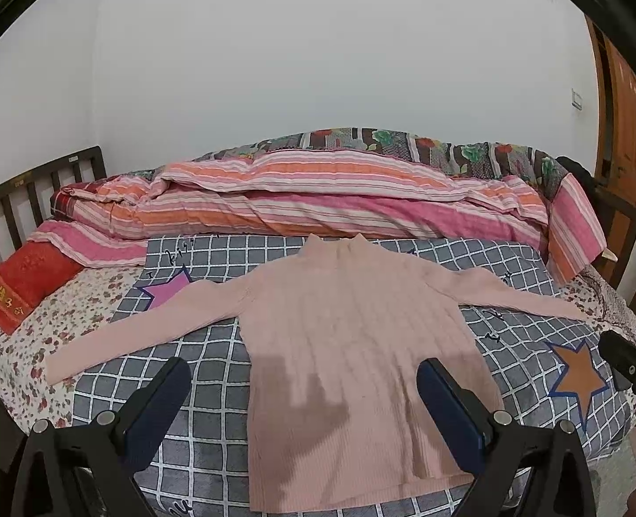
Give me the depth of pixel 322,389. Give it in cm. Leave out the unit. 28.9
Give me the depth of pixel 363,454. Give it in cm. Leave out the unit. 22.7
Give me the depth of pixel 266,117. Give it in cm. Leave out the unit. 82.8
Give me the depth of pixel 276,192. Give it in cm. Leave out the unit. 61.3
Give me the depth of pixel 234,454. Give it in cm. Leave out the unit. 22.9
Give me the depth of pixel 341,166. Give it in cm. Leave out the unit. 61.5
